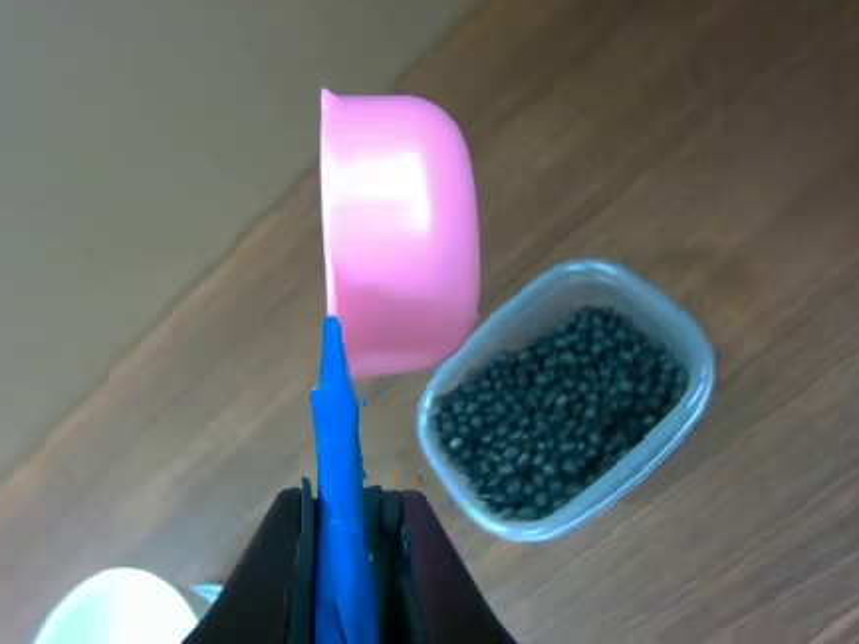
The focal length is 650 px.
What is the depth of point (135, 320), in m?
0.641
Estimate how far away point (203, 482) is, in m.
0.547
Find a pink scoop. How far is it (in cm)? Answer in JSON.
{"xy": [395, 171], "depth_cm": 13.4}
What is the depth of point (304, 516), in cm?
8.1
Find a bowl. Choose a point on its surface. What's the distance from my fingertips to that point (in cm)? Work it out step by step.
Where the fingertips would meet: at (355, 522), depth ≈ 9.5 cm
Bowl: at (586, 284), depth ≈ 38.8 cm
Forward = object depth − fingertip depth = 38.8 − 9.5 = 29.3 cm
Right of the fingertips ≈ 13.9 cm
Down from the fingertips ≈ -3.6 cm
Total distance = √(forward² + right² + down²) = √(29.3² + 13.9² + (-3.6)²) = 32.6 cm
